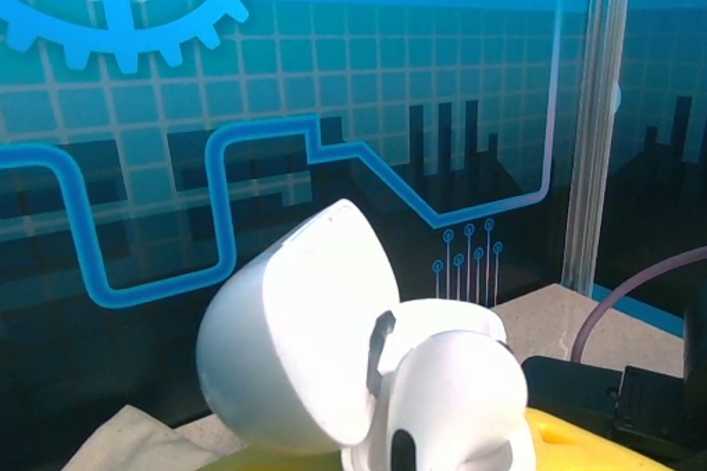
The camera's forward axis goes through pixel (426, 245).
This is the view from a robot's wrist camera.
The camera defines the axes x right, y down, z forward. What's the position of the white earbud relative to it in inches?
(0.1, 0.6, 2.1)

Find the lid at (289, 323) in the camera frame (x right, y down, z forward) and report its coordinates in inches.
(-0.5, 0.3, 2.0)

